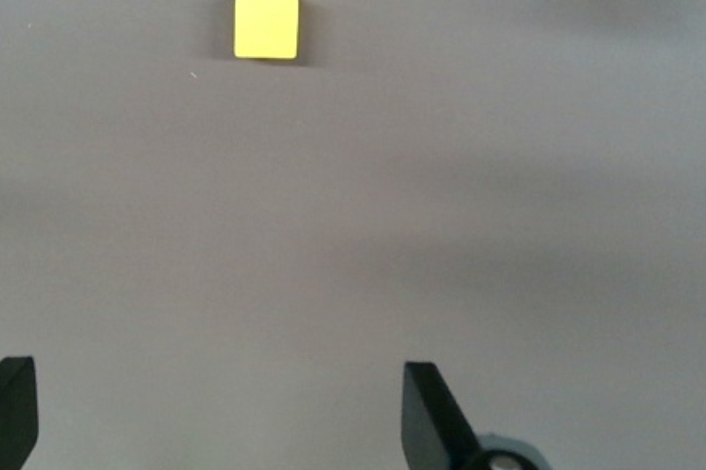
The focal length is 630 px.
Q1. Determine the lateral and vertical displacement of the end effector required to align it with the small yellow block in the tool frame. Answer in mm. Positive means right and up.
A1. [+13, +125]

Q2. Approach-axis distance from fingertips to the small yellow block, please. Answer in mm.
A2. 342

